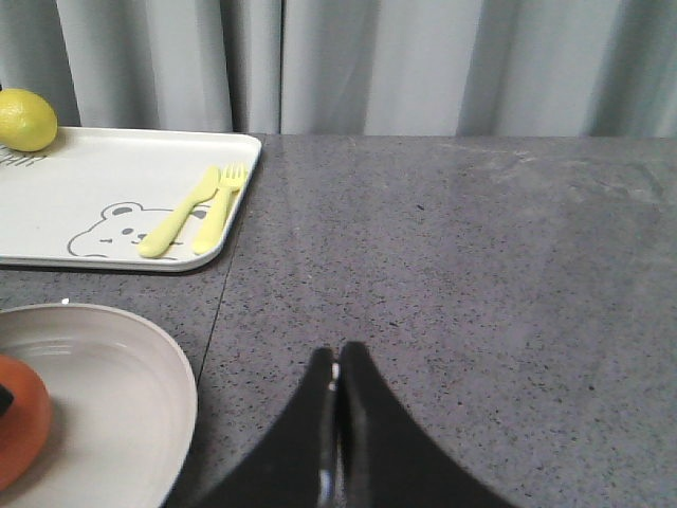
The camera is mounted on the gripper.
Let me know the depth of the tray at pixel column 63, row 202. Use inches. ~19.5 inches
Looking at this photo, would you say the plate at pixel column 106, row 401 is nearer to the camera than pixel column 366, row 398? No
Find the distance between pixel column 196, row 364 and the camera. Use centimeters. ~33.1 centimeters
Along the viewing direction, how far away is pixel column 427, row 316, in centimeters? ~37.4 centimeters
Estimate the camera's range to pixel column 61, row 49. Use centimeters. ~65.0 centimeters
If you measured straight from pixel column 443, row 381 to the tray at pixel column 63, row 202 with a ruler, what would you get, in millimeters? ~387 millimeters
